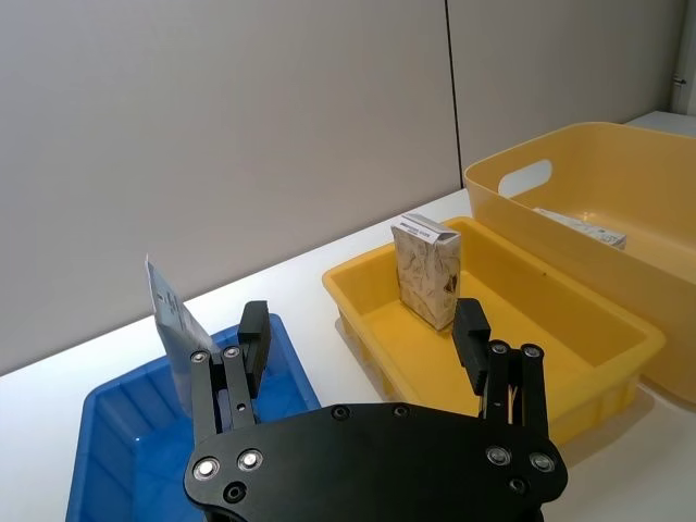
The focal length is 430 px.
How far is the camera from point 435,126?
1.928 ft

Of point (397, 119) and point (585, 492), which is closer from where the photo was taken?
point (585, 492)

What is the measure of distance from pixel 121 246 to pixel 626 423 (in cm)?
49.8

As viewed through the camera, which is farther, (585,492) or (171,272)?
(171,272)

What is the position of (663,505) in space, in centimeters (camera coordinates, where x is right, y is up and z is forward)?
(19.3, -14.8, 25.9)

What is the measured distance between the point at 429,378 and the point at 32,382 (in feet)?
1.352

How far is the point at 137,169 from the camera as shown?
17.34 inches

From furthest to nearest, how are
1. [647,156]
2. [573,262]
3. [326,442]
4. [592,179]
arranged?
1. [592,179]
2. [647,156]
3. [573,262]
4. [326,442]

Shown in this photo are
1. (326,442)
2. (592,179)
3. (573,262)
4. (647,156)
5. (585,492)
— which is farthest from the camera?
(592,179)

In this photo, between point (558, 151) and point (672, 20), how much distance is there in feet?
1.489

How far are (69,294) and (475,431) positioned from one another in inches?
19.31

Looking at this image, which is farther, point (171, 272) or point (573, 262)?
point (171, 272)

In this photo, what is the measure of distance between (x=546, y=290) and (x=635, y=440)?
4.83 inches

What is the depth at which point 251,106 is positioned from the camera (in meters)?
0.463

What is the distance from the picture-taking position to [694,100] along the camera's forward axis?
76.0cm

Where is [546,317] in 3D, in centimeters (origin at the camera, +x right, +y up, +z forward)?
(17.2, -4.7, 36.7)

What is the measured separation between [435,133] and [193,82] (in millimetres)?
325

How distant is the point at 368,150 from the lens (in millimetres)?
557

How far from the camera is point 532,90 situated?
2.100 ft

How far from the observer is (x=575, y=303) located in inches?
12.95

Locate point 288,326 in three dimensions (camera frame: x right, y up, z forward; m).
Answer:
(-0.062, -0.069, 0.460)

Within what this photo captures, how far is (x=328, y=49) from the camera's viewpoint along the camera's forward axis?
0.470m

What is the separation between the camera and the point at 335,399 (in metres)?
0.371
